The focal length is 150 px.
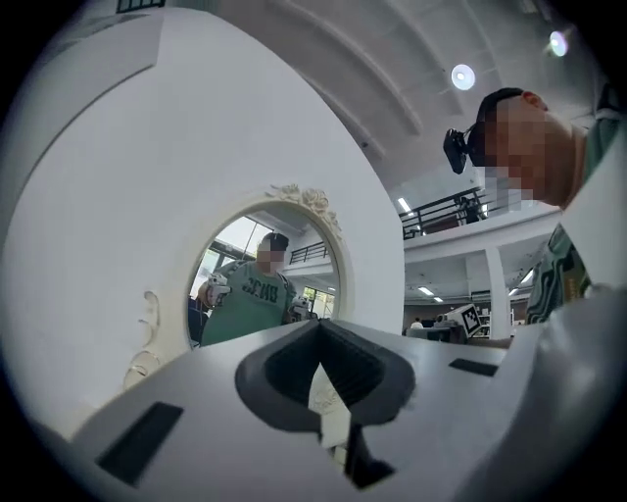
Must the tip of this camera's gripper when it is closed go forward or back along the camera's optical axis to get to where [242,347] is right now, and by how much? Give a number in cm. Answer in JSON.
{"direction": "back", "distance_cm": 4.9}

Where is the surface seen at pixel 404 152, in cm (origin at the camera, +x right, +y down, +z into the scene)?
(261.0, -286.6, 350.6)

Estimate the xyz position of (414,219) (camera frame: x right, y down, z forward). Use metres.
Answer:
(2.230, -0.687, 2.920)

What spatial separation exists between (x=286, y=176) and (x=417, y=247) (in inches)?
115.82

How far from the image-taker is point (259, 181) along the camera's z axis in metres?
0.381

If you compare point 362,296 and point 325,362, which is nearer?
point 325,362

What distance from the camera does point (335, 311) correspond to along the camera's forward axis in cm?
49.6

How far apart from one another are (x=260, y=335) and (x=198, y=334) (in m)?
0.325

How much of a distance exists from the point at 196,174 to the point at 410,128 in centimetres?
513.8

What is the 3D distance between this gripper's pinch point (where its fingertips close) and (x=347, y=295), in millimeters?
420

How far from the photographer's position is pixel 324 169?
0.589 meters

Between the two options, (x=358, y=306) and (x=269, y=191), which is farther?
(x=358, y=306)

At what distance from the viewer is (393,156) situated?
371.8cm

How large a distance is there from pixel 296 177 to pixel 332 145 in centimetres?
41.3

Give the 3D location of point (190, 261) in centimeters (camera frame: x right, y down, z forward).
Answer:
(-25.3, 2.3, 24.8)

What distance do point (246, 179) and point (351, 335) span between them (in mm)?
425

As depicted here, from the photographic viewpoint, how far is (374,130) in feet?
11.276

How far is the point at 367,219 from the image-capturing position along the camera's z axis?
742mm

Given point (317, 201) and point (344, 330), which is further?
point (317, 201)

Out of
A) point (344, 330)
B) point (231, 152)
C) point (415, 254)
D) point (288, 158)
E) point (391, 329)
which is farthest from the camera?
point (415, 254)

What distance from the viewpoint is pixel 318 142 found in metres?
0.613

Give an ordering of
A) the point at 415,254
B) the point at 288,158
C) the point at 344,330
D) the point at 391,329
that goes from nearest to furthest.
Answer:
1. the point at 344,330
2. the point at 288,158
3. the point at 391,329
4. the point at 415,254

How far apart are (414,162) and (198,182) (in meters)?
5.197

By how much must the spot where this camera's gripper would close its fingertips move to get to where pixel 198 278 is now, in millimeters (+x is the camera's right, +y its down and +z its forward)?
(-265, 11, 163)

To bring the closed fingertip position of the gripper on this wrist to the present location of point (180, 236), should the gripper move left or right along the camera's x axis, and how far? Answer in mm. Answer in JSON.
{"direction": "left", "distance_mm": 288}

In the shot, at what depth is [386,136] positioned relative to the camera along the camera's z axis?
3.431 meters

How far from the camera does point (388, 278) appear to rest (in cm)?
78.3
